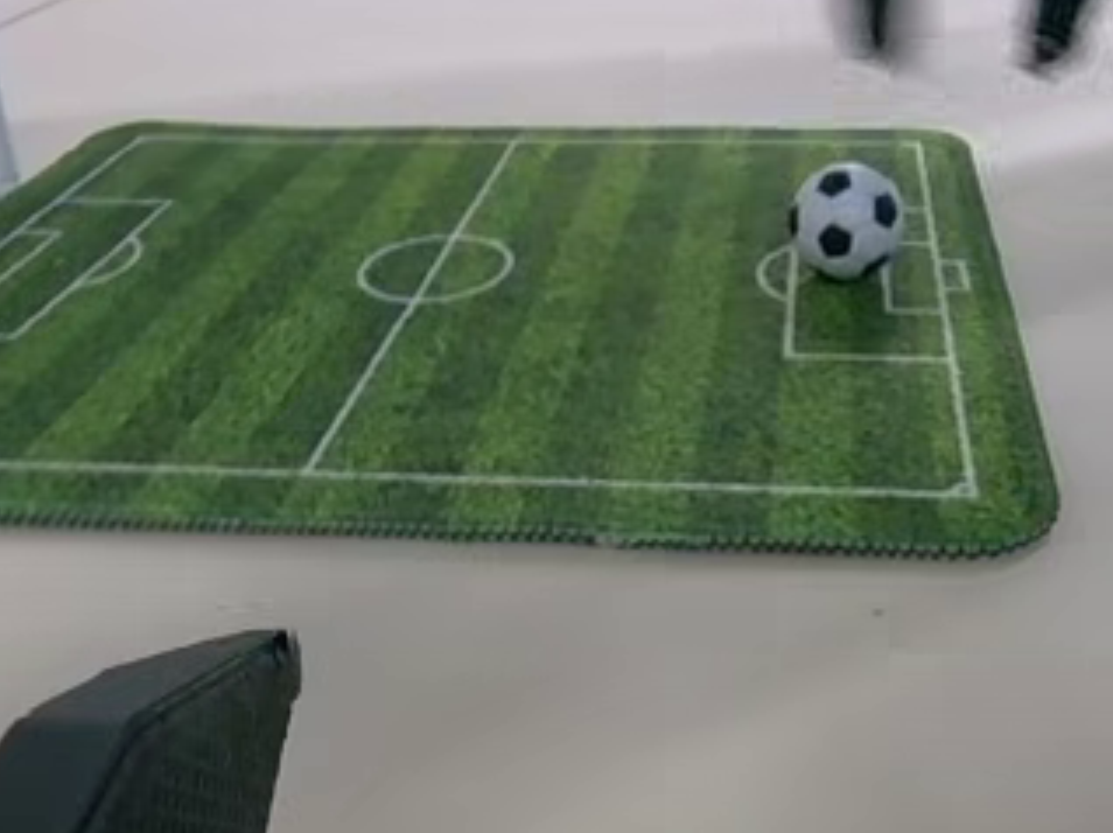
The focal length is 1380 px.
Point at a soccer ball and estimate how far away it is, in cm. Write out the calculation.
Pixel: (848, 218)
Opposite edges: (796, 222), (901, 222)
Size in pixels = 901 − 796 = 105 px
Real size ≈ 2.1 cm
Depth = focal length × real size / size in pixels = 1380 × 2.1 / 105 = 27.6 cm
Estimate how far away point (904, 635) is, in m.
0.180
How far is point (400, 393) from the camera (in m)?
0.235
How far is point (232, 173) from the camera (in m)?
0.332
